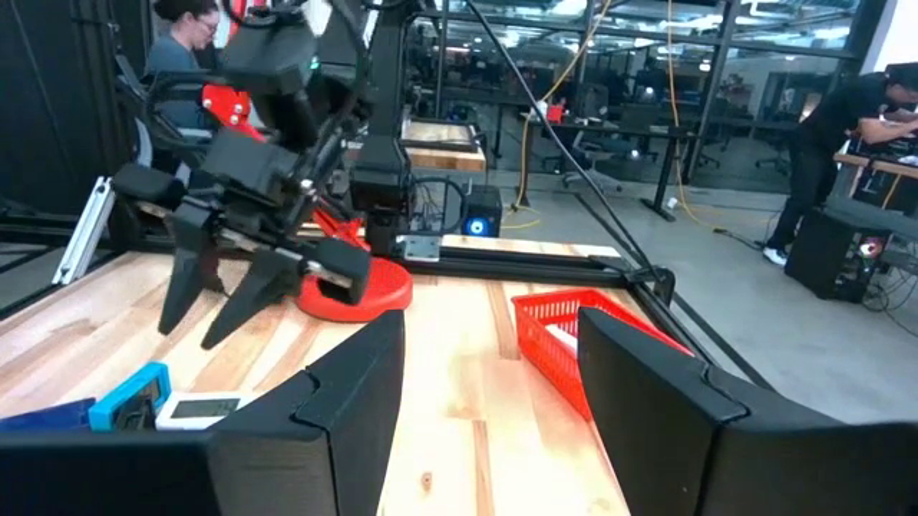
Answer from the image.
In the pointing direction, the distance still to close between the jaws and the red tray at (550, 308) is 0.367 m.
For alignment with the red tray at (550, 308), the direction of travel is right.
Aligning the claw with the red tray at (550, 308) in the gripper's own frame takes 0.092 m right and 0.182 m down.
